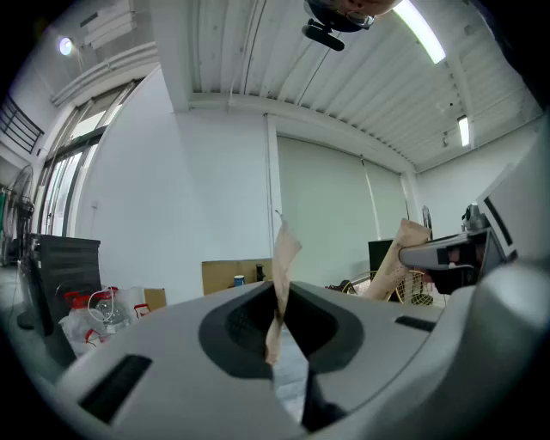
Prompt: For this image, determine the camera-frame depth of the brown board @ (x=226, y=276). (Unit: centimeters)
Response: 92.2 cm

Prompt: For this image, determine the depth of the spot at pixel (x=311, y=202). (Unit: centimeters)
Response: 147.7 cm

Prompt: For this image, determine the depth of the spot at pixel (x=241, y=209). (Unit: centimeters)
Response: 109.9 cm

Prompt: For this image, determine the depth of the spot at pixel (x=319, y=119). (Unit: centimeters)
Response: 151.9 cm

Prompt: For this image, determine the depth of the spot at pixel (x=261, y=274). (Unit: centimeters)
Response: 87.1 cm

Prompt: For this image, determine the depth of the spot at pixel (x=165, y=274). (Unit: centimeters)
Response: 79.0 cm

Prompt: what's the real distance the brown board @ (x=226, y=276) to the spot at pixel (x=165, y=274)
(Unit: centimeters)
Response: 50.4 cm

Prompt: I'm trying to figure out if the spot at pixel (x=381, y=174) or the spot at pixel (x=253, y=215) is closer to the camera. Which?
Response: The spot at pixel (x=253, y=215)

